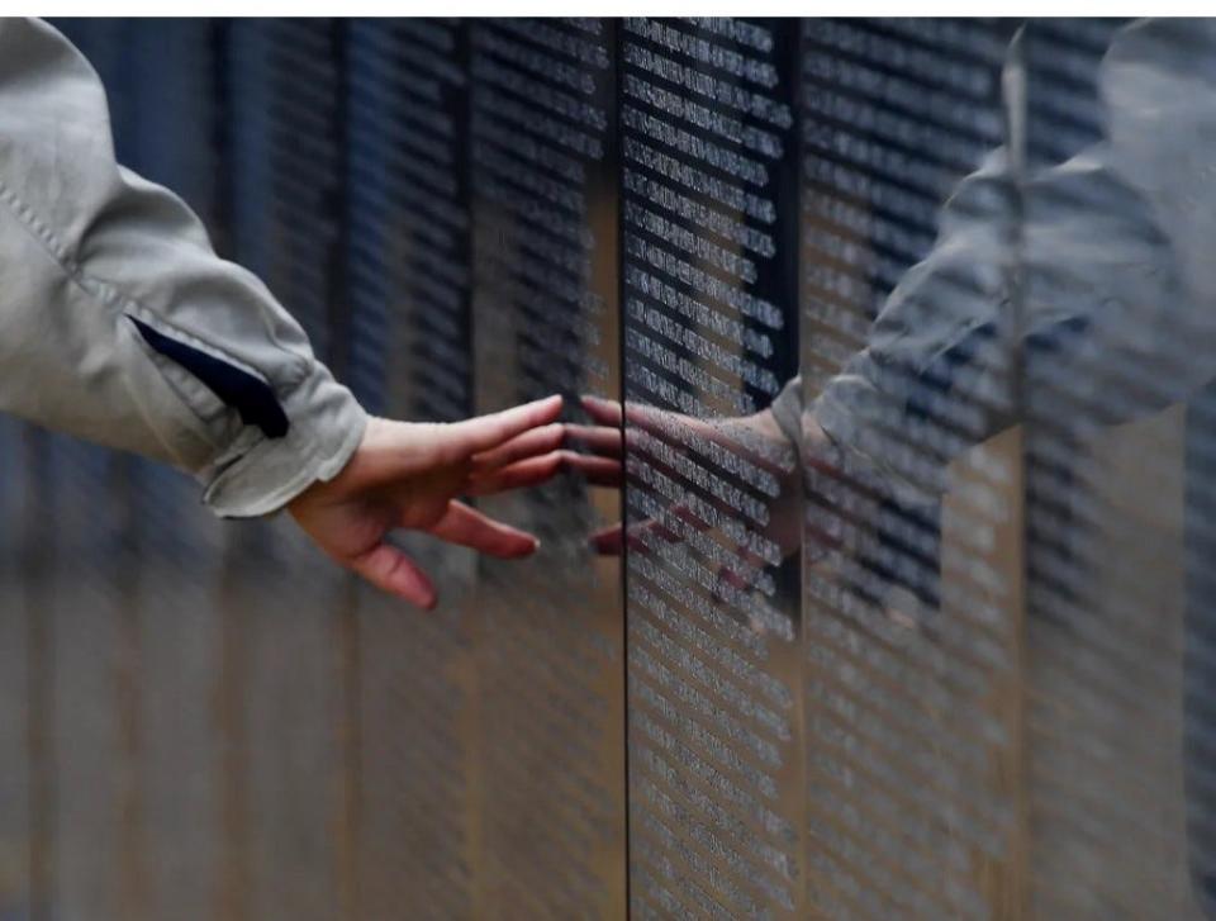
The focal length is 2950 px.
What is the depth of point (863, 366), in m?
1.472
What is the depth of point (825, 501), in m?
1.506
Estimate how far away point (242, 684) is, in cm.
215.8
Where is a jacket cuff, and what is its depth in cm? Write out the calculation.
Pixel: (290, 454)
Edge pixels: (213, 511), (354, 398)
Size in pixels = √((354 − 213)² + (511 − 398)²) = 181 px
True size ≈ 11.3 cm
Distance = focal length × true size ÷ size in pixels = 2950 × 11.3 ÷ 181 = 184.2 cm
